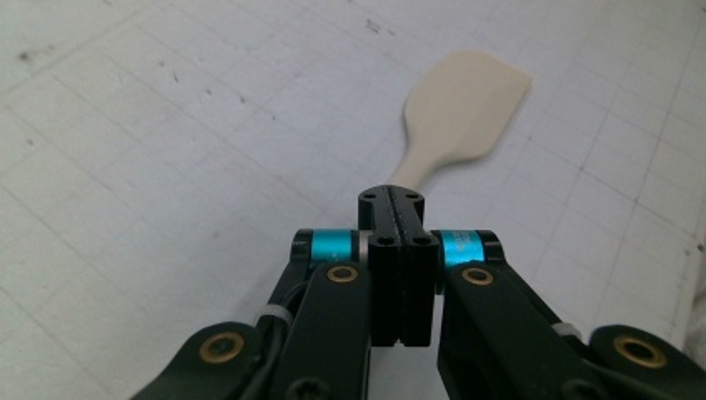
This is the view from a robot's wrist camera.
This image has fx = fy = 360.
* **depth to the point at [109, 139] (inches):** 5.2
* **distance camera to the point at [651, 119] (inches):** 6.5
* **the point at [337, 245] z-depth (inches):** 3.1
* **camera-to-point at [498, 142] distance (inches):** 5.9
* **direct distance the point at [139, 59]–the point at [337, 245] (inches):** 5.2
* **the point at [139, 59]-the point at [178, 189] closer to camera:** point at [178, 189]
